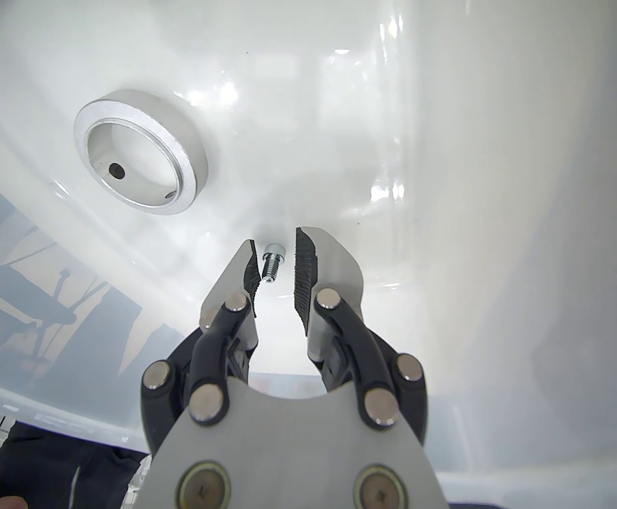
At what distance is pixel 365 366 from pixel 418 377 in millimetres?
17

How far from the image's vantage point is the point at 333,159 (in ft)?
0.307

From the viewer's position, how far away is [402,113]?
0.255 ft

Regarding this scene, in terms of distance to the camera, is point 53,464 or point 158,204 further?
point 53,464

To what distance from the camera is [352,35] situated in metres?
0.065

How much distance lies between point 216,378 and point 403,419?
0.049 metres

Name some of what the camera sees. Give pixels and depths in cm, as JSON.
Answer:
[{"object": "bolt", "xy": [270, 265], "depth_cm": 12.6}]

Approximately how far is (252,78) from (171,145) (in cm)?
3.7

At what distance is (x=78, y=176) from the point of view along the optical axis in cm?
11.6

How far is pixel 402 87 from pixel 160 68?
82mm

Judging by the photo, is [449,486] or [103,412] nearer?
[449,486]

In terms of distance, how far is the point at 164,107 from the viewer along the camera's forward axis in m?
0.083

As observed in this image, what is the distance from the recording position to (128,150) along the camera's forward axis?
10.1 centimetres

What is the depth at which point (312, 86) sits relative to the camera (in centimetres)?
7.6

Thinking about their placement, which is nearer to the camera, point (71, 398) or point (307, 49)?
point (307, 49)

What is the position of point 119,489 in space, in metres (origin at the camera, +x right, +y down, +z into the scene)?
(-0.462, 0.648, 0.565)

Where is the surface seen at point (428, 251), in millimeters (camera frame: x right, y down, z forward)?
(73, 2, 122)

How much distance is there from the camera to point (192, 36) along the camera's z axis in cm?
7.0
